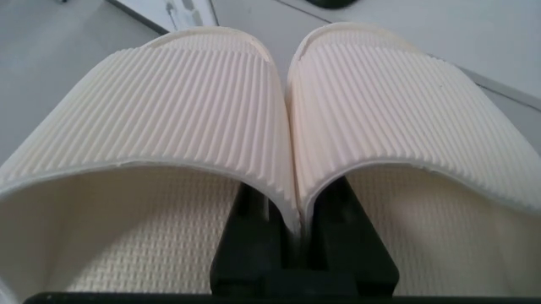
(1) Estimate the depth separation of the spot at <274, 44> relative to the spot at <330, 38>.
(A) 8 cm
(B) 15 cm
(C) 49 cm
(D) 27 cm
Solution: (D)
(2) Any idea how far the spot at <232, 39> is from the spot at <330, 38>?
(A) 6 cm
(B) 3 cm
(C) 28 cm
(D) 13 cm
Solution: (A)
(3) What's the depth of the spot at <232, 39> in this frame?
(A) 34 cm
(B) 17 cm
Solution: (B)
